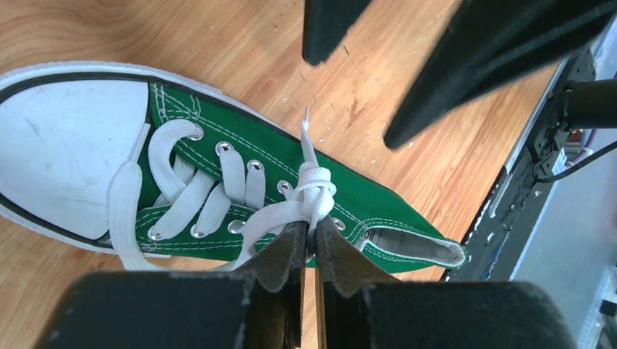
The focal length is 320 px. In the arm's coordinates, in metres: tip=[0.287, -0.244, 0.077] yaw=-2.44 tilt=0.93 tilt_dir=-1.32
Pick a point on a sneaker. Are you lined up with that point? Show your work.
Sneaker: at (150, 170)
Going straight down, the gripper lands at: (257, 195)
Offset right in the picture ≈ -0.066 m
Offset up in the picture ≈ 0.021 m
Picture right, in the arm's axes = (cos(yaw), sin(yaw)) = (cos(-2.44), sin(-2.44)) = (-0.764, -0.645)
Picture up, in the arm's axes = (-sin(yaw), cos(yaw)) = (0.645, -0.764)
Move = offset right * picture right + offset up * picture up = -0.066 * (-0.764, -0.645) + 0.021 * (0.645, -0.764) = (0.064, 0.027) m
New position = tip + move = (0.287, -0.244) + (0.064, 0.027) = (0.351, -0.217) m
Length of the move = sqrt(0.064^2 + 0.027^2) = 0.069 m
Lined up (within 0.02 m)? 0.069 >= 0.02, so no
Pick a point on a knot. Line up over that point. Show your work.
Knot: at (316, 189)
Going straight down, the gripper lands at: (257, 195)
Offset right in the picture ≈ -0.012 m, after correcting for the viewing angle (in raw pixels, the point is right of the landing spot)
Offset up in the picture ≈ 0.015 m
Picture right, in the arm's axes = (cos(yaw), sin(yaw)) = (cos(-2.44), sin(-2.44)) = (-0.764, -0.645)
Picture up, in the arm's axes = (-sin(yaw), cos(yaw)) = (0.645, -0.764)
Move = offset right * picture right + offset up * picture up = -0.012 * (-0.764, -0.645) + 0.015 * (0.645, -0.764) = (0.019, -0.004) m
New position = tip + move = (0.287, -0.244) + (0.019, -0.004) = (0.306, -0.248) m
Length of the move = sqrt(0.019^2 + (-0.004)^2) = 0.019 m
Lined up already (within 0.02 m)? 0.019 < 0.02, so yes
